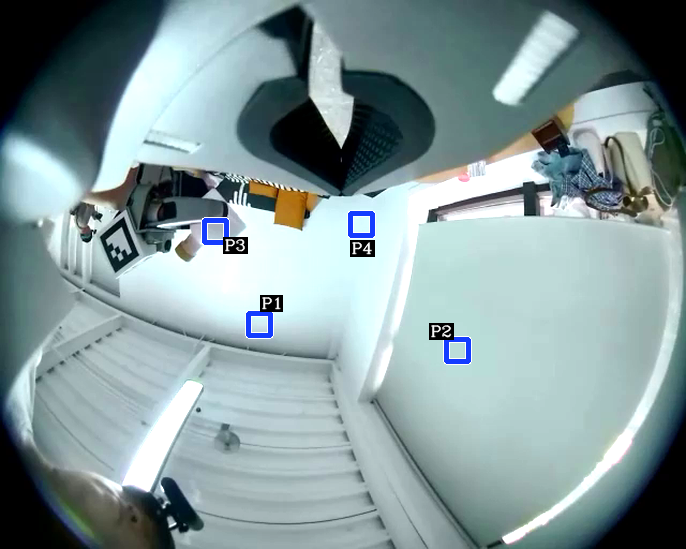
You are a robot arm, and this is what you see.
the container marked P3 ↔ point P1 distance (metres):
2.45
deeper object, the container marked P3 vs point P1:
point P1
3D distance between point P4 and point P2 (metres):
1.99
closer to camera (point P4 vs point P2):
point P2
